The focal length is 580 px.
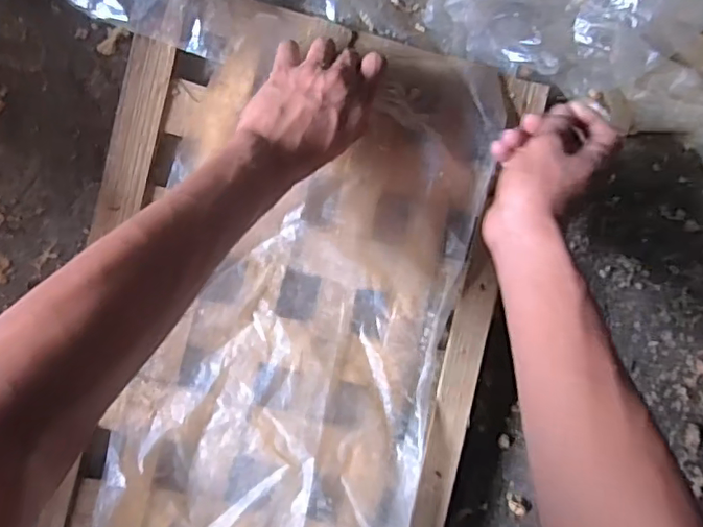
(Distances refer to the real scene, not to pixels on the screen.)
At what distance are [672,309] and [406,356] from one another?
27.8 centimetres

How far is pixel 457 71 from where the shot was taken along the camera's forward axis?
509mm

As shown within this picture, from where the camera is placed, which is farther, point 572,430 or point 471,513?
point 471,513

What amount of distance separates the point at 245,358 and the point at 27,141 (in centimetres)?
25.7

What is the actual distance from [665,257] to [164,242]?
1.661ft

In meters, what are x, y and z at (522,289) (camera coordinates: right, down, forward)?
(0.112, 0.018, 0.406)

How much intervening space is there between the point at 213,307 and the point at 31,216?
175mm

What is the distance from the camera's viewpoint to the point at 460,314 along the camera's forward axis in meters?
0.53

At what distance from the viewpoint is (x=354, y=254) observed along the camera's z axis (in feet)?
1.63

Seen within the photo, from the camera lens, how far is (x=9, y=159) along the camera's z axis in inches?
18.16

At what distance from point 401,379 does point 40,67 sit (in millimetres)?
401

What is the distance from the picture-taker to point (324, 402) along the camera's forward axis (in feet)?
1.61

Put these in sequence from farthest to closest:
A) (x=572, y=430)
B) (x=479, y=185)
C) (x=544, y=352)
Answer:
(x=479, y=185) > (x=544, y=352) > (x=572, y=430)

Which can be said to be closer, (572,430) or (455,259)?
(572,430)

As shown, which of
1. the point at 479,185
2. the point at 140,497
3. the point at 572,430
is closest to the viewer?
the point at 572,430

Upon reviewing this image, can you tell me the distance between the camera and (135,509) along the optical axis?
0.46 m

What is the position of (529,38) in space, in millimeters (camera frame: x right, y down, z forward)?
(141, -182, 499)

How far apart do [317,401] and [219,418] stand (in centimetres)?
8.3

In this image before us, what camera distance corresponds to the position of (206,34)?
0.45 m

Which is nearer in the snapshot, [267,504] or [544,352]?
[544,352]

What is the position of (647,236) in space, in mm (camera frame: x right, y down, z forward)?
(283, -25, 607)

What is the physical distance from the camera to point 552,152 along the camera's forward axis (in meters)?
0.44

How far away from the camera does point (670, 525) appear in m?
0.30
